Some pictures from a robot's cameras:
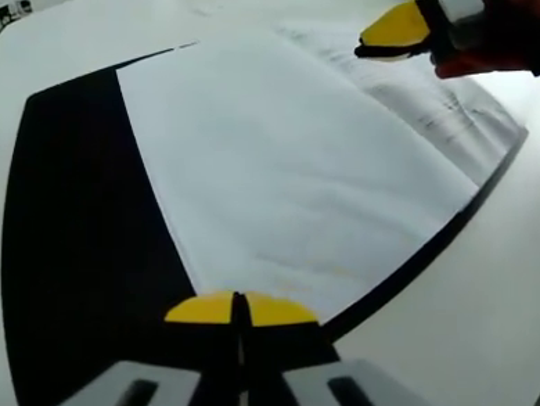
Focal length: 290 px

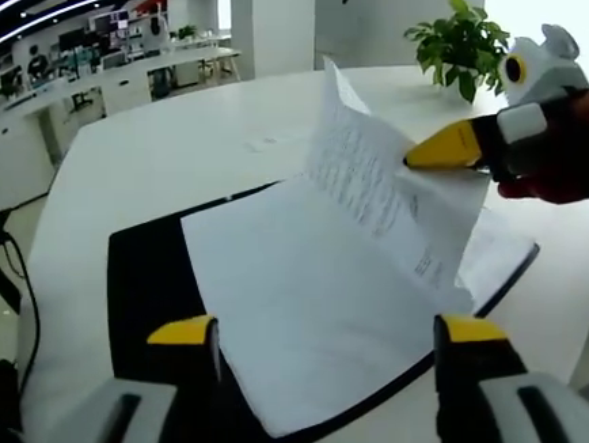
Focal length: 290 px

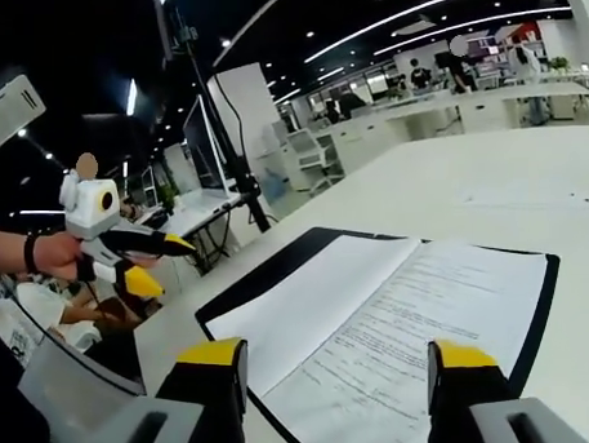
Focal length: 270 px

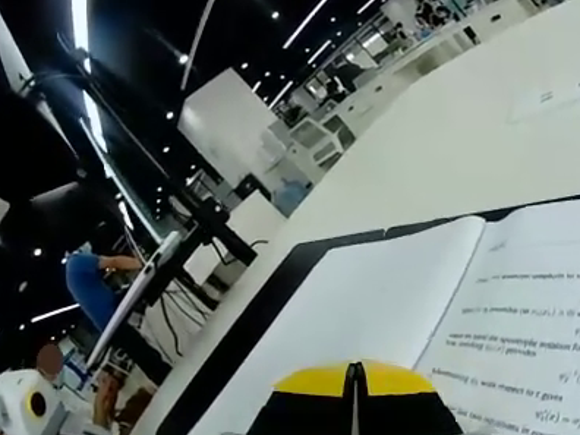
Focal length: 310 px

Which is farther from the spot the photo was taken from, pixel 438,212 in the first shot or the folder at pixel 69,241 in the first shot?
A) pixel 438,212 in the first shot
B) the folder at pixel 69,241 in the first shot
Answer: A) pixel 438,212 in the first shot
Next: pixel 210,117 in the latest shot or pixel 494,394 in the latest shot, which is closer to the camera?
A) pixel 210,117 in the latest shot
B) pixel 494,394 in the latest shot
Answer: B) pixel 494,394 in the latest shot
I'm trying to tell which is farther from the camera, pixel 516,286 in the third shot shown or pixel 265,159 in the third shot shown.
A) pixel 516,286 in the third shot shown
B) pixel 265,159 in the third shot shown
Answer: B) pixel 265,159 in the third shot shown
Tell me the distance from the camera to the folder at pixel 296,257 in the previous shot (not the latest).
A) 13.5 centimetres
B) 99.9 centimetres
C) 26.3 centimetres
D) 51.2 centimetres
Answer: D) 51.2 centimetres
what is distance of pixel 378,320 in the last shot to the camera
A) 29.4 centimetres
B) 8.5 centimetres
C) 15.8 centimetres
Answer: C) 15.8 centimetres
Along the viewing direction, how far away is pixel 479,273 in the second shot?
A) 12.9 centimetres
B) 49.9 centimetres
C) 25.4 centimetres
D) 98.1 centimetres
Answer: C) 25.4 centimetres
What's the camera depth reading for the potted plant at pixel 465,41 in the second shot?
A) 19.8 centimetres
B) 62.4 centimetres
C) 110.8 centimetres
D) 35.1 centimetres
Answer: B) 62.4 centimetres
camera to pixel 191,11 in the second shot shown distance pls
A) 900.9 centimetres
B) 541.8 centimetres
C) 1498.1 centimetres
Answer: B) 541.8 centimetres
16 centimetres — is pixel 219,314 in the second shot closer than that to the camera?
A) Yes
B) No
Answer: B) No
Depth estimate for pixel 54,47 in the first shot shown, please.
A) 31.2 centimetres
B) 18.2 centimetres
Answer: A) 31.2 centimetres
